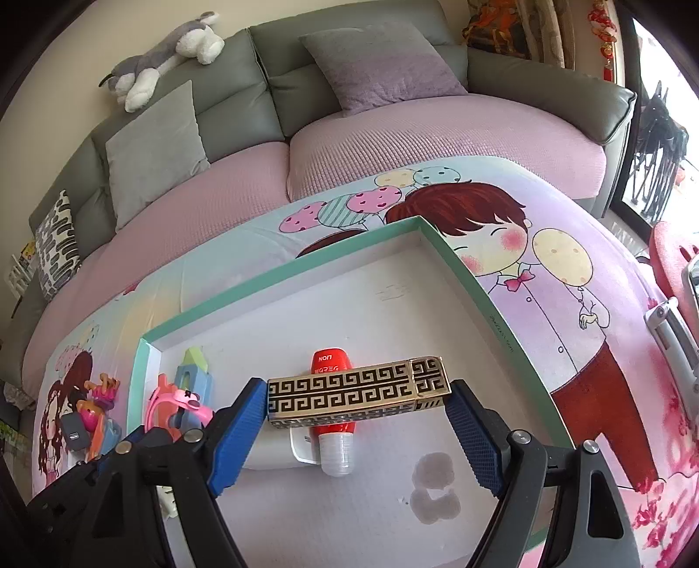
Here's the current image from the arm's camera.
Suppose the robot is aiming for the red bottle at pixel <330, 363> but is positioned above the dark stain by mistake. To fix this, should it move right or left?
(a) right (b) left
b
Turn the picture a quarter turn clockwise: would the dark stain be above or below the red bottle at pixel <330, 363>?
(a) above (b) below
b
